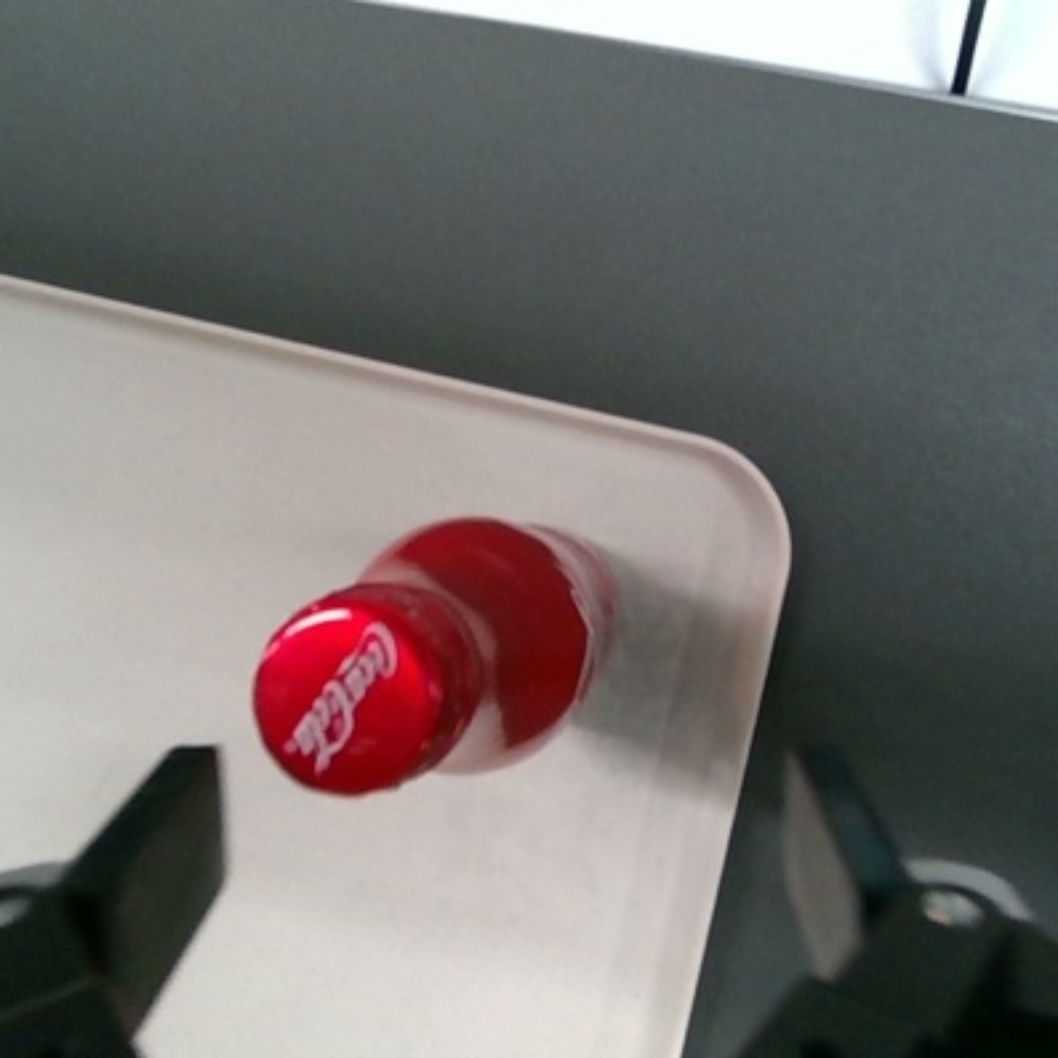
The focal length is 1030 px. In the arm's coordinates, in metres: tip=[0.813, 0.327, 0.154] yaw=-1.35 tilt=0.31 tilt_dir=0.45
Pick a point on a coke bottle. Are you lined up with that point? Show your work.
Coke bottle: at (419, 672)
Spot straight below the gripper: (520, 742)
Offset right in the picture ≈ -0.008 m
Offset up in the picture ≈ 0.016 m
Picture right, in the arm's axes = (cos(yaw), sin(yaw)) = (cos(-1.35), sin(-1.35)) = (0.219, -0.976)
Picture up, in the arm's axes = (-sin(yaw), cos(yaw)) = (0.976, 0.219)
Move = offset right × picture right + offset up × picture up = -0.008 × (0.219, -0.976) + 0.016 × (0.976, 0.219) = (0.014, 0.011) m
New position = tip + move = (0.813, 0.327) + (0.014, 0.011) = (0.827, 0.338) m
Distance to move = √(0.014² + 0.011²) = 0.018 m
Lined up (within 0.02 m)? 0.018 < 0.02, so yes
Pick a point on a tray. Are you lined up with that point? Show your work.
Tray: at (17, 499)
Spot straight below the gripper: (520, 742)
Offset right in the picture ≈ -0.183 m
Offset up in the picture ≈ 0.061 m
Picture right, in the arm's axes = (cos(yaw), sin(yaw)) = (cos(-1.35), sin(-1.35)) = (0.219, -0.976)
Picture up, in the arm's axes = (-sin(yaw), cos(yaw)) = (0.976, 0.219)
Move = offset right × picture right + offset up × picture up = -0.183 × (0.219, -0.976) + 0.061 × (0.976, 0.219) = (0.019, 0.192) m
New position = tip + move = (0.813, 0.327) + (0.019, 0.192) = (0.832, 0.519) m
Distance to move = √(0.019² + 0.192²) = 0.193 m
Lined up (within 0.02 m)? 0.193 ≥ 0.02, so no
